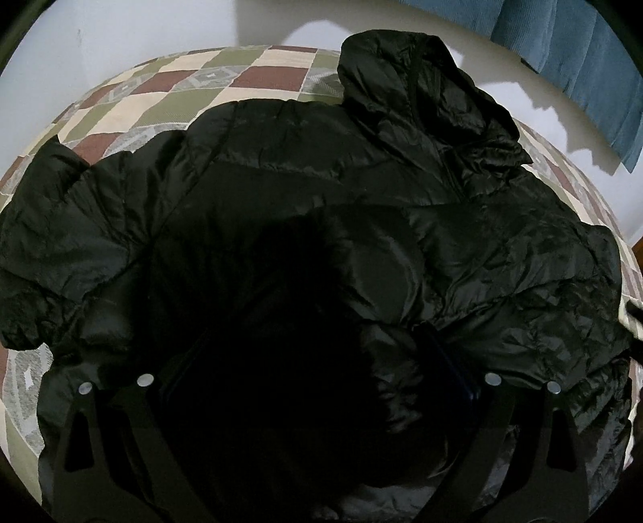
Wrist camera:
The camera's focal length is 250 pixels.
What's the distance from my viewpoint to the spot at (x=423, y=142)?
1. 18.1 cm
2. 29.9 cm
1. 18.1 cm
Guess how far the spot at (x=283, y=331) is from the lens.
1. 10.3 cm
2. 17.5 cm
1. 10.3 cm
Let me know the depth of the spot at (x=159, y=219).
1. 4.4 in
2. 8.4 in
1. 4.4 in
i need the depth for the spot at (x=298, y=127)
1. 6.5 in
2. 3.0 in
1. 6.5 in
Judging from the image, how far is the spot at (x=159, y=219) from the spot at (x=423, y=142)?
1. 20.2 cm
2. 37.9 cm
1. 20.2 cm
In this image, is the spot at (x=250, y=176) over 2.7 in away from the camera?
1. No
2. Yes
2. Yes
